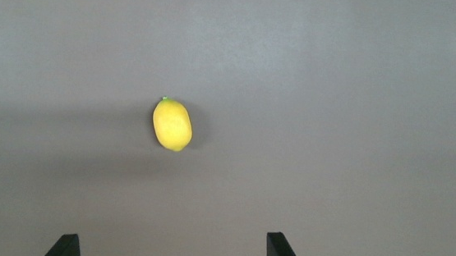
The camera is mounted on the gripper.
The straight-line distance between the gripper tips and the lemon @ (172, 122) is 0.35 metres.
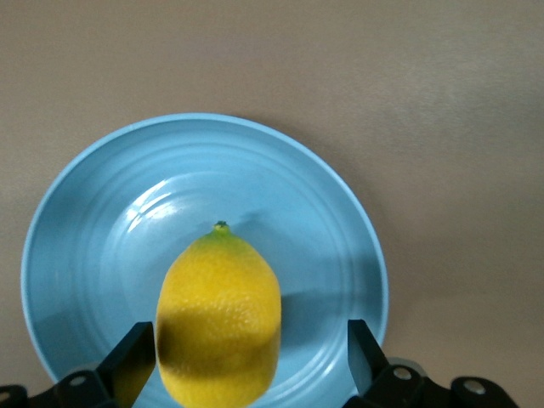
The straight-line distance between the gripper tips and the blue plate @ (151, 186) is 0.09 metres.
